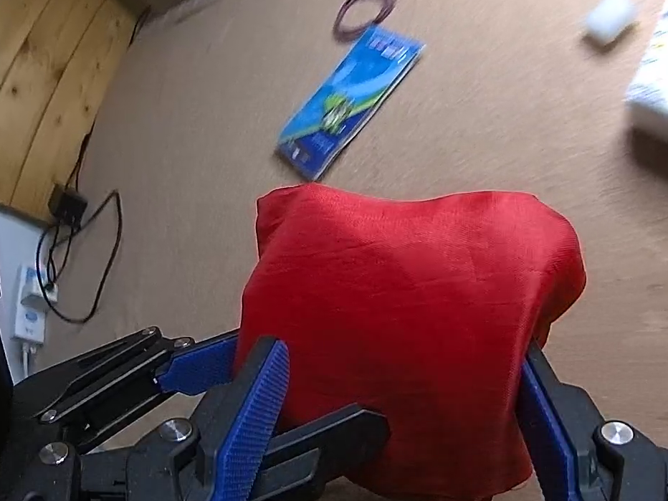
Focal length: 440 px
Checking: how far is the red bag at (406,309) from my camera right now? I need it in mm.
115
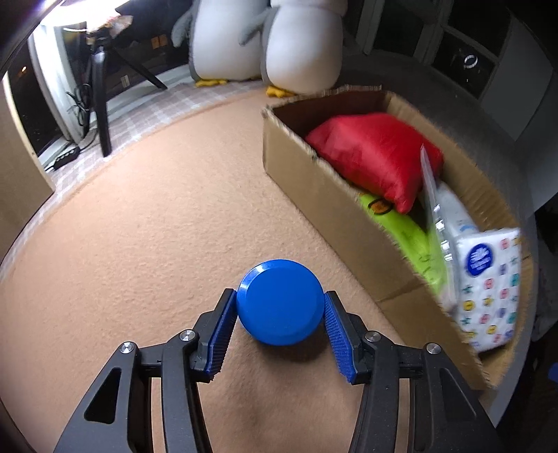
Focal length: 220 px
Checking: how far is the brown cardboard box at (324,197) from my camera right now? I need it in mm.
129
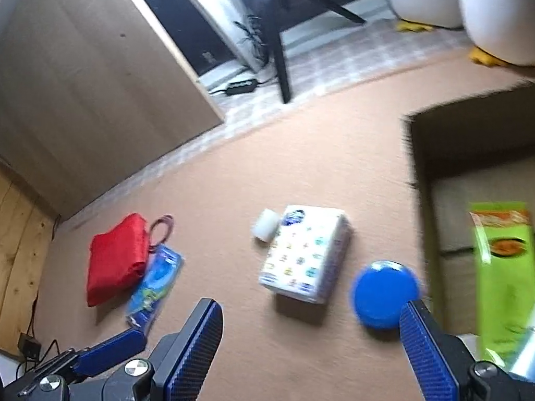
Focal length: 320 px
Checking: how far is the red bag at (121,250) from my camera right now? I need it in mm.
371
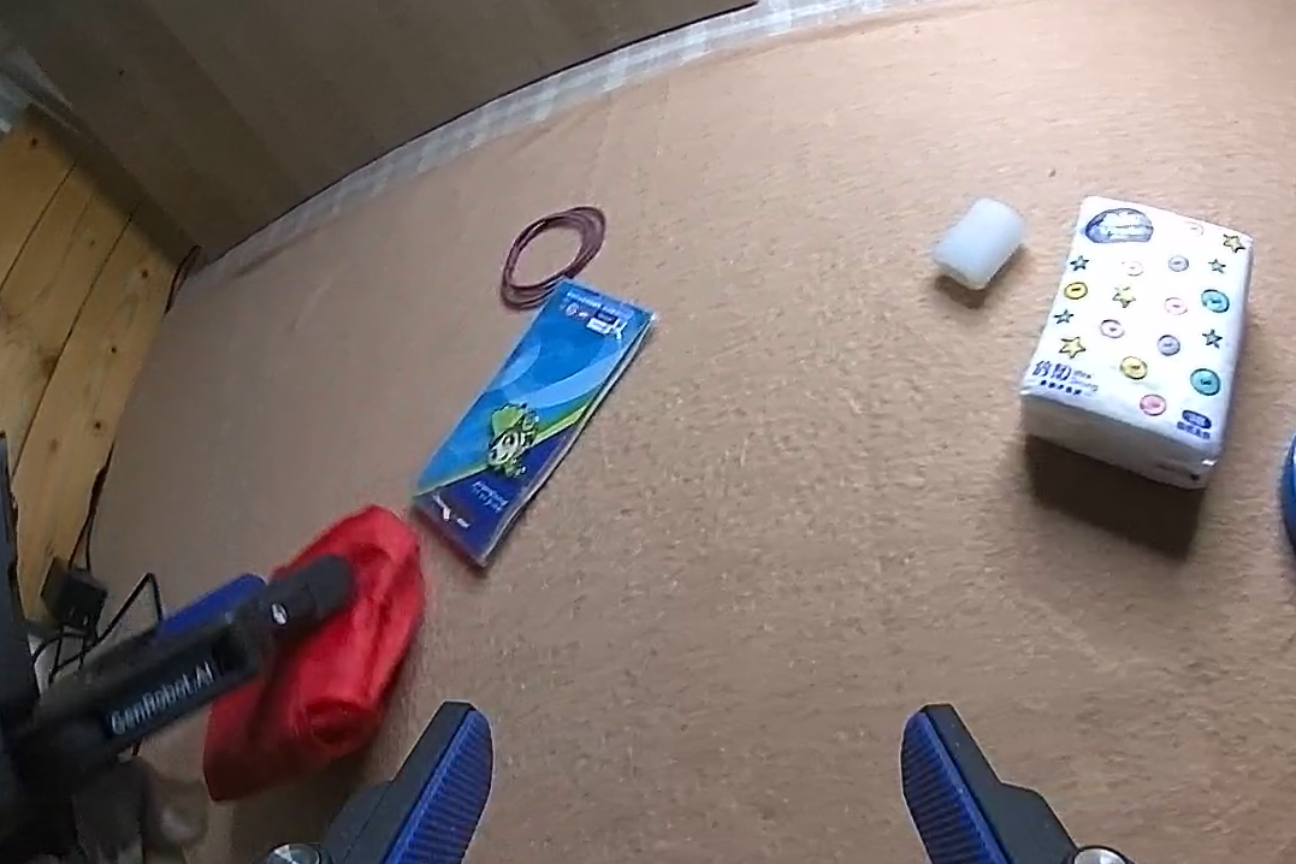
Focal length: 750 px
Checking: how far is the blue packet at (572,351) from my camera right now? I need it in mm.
277
